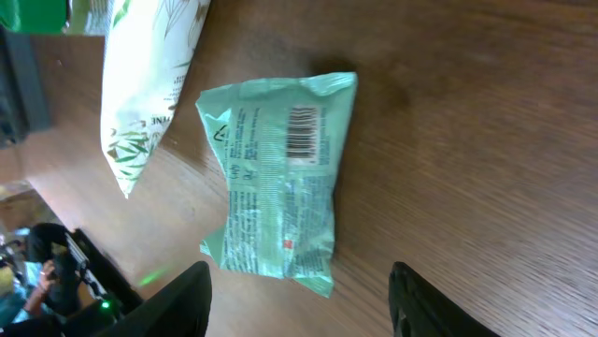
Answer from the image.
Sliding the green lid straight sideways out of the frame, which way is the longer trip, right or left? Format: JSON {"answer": "right"}
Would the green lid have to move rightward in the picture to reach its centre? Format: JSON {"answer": "yes"}
